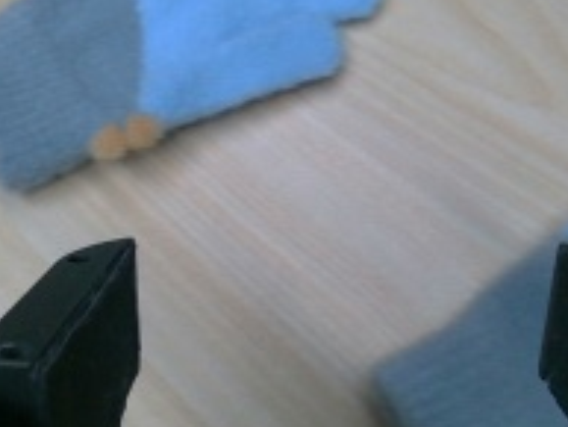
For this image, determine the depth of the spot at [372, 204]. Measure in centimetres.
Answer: 17.6 cm
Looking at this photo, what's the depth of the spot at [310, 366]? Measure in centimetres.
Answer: 15.9 cm
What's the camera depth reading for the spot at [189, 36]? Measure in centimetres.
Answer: 18.8 cm
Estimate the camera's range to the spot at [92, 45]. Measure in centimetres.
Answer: 18.5 cm
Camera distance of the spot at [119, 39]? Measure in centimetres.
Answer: 18.7 cm
